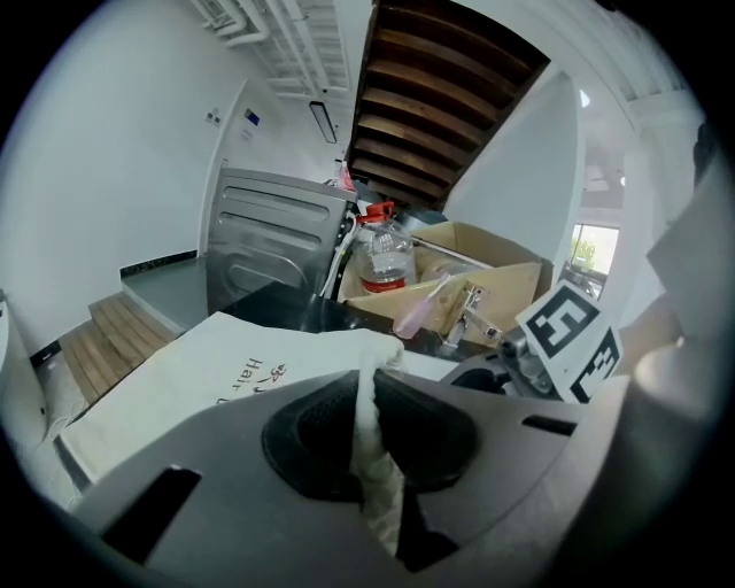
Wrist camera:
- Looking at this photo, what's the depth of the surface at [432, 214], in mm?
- Roughly 1293 mm.
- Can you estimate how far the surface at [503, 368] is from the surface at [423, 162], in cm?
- Straight line: 212.4 cm.
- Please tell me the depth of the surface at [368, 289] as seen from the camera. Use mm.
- 729 mm.
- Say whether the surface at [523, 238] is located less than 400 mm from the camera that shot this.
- no
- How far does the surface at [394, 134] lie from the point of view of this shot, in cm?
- Looks like 134.4 cm.
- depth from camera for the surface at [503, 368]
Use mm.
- Looks like 137 mm.
